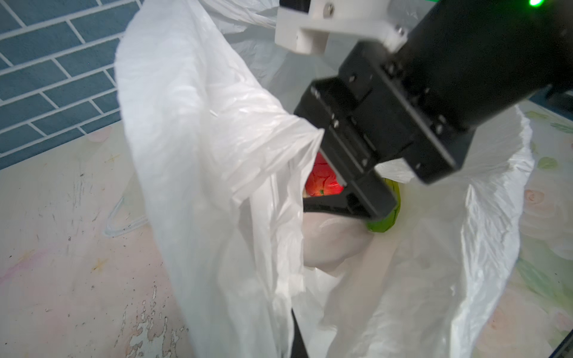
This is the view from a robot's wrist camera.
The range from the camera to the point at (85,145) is 17.3 inches.
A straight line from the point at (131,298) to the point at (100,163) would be 11.1 inches long.
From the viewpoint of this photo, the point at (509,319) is 9.4 inches away.
